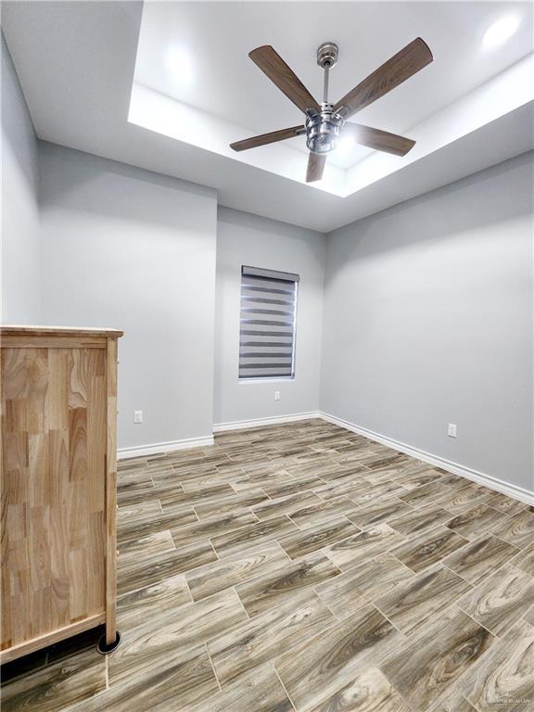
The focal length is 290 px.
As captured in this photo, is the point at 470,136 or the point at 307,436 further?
the point at 307,436

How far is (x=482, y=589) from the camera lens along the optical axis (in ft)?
4.63

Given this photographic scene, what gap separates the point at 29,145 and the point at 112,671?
296cm

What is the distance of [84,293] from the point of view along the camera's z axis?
2.54 m

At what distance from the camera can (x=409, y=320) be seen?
10.1ft

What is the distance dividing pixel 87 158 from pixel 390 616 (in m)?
3.68

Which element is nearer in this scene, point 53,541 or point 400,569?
point 53,541

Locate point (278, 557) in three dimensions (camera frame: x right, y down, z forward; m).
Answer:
(0.06, 1.08, 1.56)

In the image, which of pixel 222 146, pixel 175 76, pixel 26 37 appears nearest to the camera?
pixel 26 37

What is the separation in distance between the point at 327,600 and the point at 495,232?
9.52 ft

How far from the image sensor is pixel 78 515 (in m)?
1.02

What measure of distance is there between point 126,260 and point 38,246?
0.64 metres

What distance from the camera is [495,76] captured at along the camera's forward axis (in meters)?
1.95

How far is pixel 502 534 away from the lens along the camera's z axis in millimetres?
1824

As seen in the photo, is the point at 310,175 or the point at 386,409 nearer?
the point at 310,175

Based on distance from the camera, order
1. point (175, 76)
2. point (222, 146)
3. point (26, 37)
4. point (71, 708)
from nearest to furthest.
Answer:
point (71, 708)
point (26, 37)
point (175, 76)
point (222, 146)

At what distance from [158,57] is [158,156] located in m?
0.65

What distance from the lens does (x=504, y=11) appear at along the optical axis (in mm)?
1570

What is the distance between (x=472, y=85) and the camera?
204cm

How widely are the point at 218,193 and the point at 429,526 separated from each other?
344 centimetres

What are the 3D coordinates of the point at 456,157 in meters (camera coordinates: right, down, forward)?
(1.52, -1.59, 2.34)

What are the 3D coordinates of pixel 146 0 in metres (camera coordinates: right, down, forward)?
(-0.65, -1.91, 1.57)

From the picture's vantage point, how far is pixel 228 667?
3.42 feet
